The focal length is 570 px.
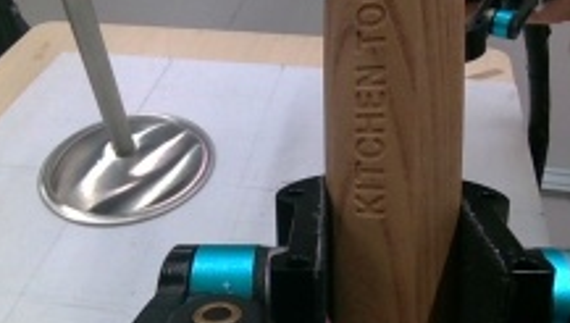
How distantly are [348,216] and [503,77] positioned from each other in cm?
55.8

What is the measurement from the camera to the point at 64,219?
0.463m

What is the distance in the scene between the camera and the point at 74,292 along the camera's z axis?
406 millimetres

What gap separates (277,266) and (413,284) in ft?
0.087

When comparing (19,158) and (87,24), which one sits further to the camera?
(19,158)

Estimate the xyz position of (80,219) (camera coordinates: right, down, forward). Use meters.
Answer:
(-0.159, 0.046, 0.458)

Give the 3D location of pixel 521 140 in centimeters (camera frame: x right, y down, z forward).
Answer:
(21.7, -1.9, 51.0)

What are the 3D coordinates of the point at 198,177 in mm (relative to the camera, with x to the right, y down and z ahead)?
(-72, 14, 489)

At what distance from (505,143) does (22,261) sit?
0.412 meters

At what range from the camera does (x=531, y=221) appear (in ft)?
1.411

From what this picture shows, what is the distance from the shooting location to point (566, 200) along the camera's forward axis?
129.7 centimetres

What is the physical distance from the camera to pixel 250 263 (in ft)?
0.274

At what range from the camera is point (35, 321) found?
38.8cm

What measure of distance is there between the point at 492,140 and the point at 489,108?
0.170 feet

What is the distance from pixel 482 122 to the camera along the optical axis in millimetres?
534

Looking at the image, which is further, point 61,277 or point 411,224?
point 61,277

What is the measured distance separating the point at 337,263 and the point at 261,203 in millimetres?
373

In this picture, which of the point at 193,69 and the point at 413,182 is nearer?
the point at 413,182

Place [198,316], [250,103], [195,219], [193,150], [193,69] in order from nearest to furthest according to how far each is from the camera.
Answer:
[198,316], [195,219], [193,150], [250,103], [193,69]

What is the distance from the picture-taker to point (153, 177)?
1.608 ft

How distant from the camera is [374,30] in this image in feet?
0.298

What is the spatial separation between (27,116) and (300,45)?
0.299 meters

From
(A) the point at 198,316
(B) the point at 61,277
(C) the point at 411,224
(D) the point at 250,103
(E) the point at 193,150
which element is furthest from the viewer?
(D) the point at 250,103
